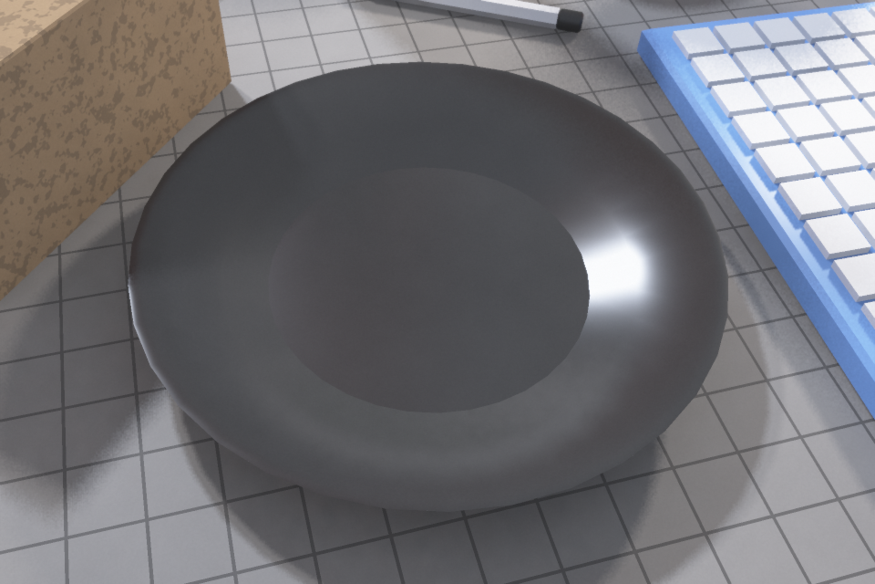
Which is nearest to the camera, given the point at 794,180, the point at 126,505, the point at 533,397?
the point at 126,505

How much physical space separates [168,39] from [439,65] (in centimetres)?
10.2

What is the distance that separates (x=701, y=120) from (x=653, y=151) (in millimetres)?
41

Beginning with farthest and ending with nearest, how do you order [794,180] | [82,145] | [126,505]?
1. [794,180]
2. [82,145]
3. [126,505]

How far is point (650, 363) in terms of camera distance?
0.279m

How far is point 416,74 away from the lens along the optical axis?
14.08 inches

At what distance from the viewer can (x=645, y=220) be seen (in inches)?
12.60

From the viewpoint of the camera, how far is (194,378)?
0.265 m

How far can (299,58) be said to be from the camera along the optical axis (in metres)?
0.395

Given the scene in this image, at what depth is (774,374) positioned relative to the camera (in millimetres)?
297

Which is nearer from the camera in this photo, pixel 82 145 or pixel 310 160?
pixel 82 145

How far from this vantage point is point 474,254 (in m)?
0.320

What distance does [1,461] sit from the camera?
266mm

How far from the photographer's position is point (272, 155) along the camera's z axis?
33.5 centimetres

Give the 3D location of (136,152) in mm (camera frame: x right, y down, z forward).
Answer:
(-112, -51, 340)

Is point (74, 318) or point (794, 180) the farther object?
point (794, 180)

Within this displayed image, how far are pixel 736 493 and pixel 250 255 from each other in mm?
172

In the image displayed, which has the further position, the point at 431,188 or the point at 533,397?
the point at 431,188

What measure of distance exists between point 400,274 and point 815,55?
0.205 m

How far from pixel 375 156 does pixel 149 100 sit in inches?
3.33

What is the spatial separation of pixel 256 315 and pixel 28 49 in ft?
0.343

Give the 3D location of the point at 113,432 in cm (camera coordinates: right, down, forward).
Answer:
(-9.7, 4.2, 27.4)

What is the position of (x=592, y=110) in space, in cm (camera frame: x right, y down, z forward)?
(5.8, -6.8, 34.6)
